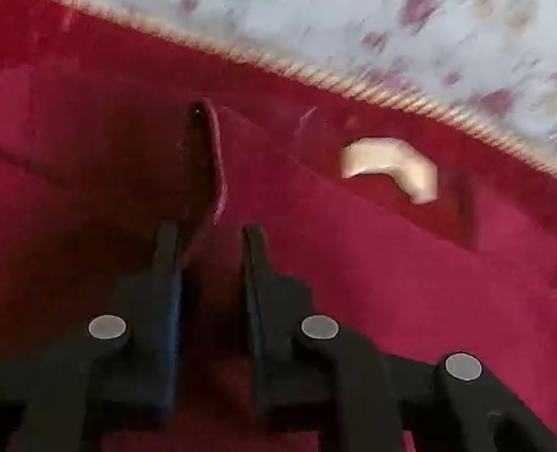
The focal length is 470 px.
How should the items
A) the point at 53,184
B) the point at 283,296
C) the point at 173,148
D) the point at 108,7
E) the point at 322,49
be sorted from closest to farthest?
the point at 283,296, the point at 53,184, the point at 173,148, the point at 108,7, the point at 322,49

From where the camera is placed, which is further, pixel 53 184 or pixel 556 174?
pixel 556 174

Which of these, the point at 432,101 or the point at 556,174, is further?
the point at 556,174

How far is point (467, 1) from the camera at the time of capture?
220mm

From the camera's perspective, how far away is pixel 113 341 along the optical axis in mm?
77

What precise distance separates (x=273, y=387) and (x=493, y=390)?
3.8cm

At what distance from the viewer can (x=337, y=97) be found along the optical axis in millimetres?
249

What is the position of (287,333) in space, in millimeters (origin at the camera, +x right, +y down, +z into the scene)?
(2, 20, 88)

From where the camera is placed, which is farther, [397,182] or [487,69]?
[487,69]

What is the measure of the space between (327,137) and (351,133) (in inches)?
0.92

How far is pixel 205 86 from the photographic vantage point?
218 millimetres

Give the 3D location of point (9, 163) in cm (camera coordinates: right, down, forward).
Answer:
(-8.2, -1.7, 12.7)

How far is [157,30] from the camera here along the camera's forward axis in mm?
223

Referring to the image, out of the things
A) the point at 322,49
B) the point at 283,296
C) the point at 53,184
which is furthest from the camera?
the point at 322,49

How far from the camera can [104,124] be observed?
154 millimetres

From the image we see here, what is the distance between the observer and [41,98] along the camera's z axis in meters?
0.15

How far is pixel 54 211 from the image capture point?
0.13 metres

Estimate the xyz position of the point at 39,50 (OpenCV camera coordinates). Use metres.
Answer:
(-0.109, -0.078, 0.184)

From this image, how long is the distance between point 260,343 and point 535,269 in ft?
0.70

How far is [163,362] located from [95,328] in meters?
0.01

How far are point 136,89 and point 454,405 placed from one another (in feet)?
0.50

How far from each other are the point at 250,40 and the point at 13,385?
0.21m

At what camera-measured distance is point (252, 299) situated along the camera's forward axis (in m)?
0.10
